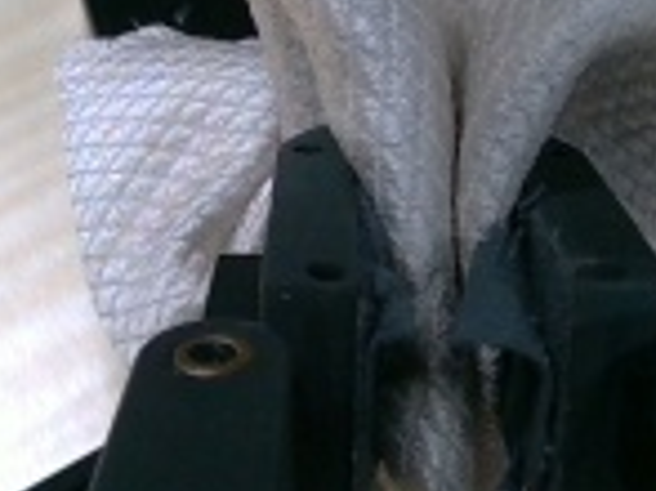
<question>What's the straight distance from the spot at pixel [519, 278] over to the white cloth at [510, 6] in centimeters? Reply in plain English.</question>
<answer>About 3.0 centimetres, straight-line.</answer>
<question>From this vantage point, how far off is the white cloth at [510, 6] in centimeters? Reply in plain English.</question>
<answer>Maybe 10.0 centimetres.</answer>
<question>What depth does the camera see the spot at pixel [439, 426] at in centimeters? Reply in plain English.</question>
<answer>8.9 centimetres from the camera.</answer>
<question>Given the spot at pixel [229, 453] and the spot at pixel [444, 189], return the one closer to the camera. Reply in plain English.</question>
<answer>The spot at pixel [229, 453] is nearer the lens.</answer>
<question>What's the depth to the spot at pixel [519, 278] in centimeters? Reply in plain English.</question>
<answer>Roughly 8.9 centimetres from the viewpoint.</answer>
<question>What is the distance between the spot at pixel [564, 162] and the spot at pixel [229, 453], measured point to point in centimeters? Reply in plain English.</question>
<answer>They're about 5.0 centimetres apart.</answer>
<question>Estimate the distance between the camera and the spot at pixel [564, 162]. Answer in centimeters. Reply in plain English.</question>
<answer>About 9.6 centimetres.</answer>
